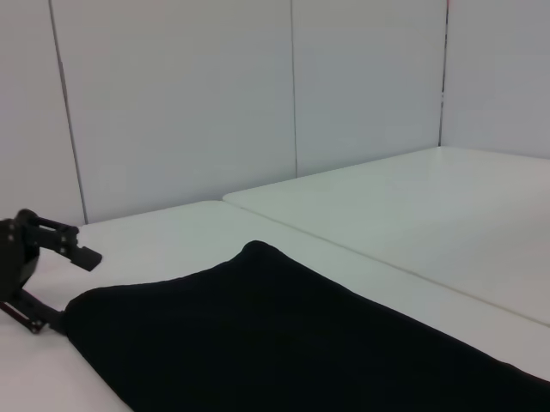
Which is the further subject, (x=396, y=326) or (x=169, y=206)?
(x=169, y=206)

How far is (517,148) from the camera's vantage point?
1.044 m

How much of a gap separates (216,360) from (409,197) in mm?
502

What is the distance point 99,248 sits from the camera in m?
0.653

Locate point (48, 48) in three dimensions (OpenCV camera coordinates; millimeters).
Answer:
(-305, -209, 691)

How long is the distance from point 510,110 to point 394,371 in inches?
32.18

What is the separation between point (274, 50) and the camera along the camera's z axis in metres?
0.887

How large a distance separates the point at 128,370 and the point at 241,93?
22.72 inches

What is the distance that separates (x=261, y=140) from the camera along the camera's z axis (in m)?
0.917

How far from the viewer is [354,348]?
406 mm

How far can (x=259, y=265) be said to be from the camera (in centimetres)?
56.7

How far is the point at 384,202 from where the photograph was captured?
79.1 centimetres

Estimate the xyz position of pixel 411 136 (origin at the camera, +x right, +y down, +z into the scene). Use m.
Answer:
(0.284, -0.153, 1.131)

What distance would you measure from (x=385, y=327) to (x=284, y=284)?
0.397ft

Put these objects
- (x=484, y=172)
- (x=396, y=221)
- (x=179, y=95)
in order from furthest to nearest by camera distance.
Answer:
(x=484, y=172), (x=179, y=95), (x=396, y=221)

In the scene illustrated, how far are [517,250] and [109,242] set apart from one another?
493 mm

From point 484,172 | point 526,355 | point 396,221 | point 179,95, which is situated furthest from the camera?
point 484,172

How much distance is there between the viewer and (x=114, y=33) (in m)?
0.735

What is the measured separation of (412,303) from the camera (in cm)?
47.4

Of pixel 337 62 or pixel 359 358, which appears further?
pixel 337 62

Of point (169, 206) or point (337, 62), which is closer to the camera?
point (169, 206)

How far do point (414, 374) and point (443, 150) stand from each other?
2.800 ft

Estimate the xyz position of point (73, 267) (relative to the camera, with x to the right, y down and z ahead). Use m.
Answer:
(-0.235, 0.068, 0.597)
